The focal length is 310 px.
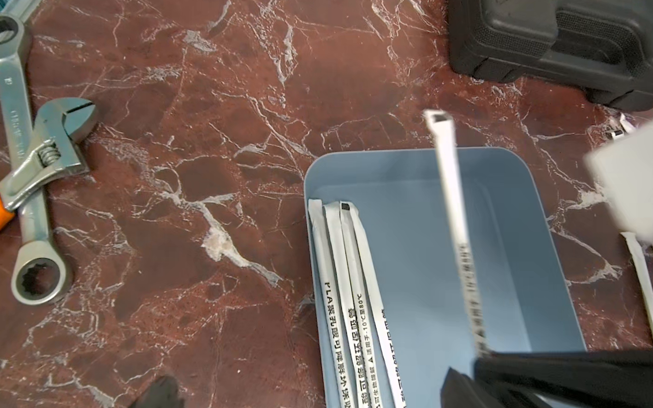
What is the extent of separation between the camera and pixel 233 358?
212 millimetres

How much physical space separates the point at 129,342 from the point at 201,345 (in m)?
0.05

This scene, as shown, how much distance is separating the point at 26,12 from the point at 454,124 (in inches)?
15.90

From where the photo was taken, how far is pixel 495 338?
0.25 m

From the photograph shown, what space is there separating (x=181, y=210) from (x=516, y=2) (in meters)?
0.33

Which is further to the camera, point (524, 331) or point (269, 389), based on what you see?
point (524, 331)

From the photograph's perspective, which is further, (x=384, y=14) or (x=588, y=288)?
(x=384, y=14)

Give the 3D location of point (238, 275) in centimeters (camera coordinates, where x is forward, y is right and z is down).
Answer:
(23.0, -6.7, 5.1)

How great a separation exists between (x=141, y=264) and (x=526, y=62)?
0.37 m

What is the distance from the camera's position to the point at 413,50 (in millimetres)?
332

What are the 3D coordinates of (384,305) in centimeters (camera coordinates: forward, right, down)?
(23.7, 4.3, 7.3)

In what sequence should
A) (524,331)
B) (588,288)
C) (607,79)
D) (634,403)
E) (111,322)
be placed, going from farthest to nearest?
(607,79) → (588,288) → (524,331) → (111,322) → (634,403)

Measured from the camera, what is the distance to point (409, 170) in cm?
26.3

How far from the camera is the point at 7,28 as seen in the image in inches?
9.89

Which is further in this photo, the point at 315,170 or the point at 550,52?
the point at 550,52

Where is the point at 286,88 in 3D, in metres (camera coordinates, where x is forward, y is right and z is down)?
(0.289, -0.038, -0.100)

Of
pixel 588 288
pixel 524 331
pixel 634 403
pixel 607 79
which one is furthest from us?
pixel 607 79

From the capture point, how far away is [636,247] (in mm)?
303

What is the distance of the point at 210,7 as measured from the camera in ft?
0.99

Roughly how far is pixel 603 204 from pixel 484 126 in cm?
13.3

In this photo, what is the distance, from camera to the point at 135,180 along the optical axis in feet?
0.78

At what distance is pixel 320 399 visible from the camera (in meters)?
0.21

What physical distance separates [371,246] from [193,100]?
0.19 meters
